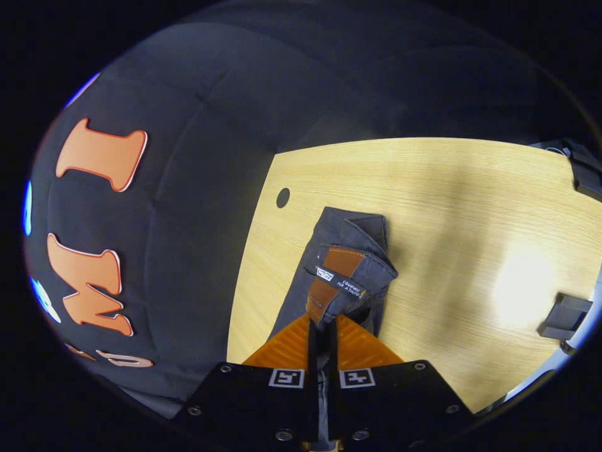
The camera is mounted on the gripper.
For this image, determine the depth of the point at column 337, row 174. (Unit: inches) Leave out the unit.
15.2
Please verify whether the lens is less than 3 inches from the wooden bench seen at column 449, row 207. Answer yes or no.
no
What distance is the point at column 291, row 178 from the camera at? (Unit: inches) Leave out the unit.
20.0
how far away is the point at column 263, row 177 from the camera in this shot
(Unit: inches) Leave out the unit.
24.3
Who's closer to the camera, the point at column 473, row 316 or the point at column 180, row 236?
point at column 473, row 316
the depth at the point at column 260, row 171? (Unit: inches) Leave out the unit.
23.8
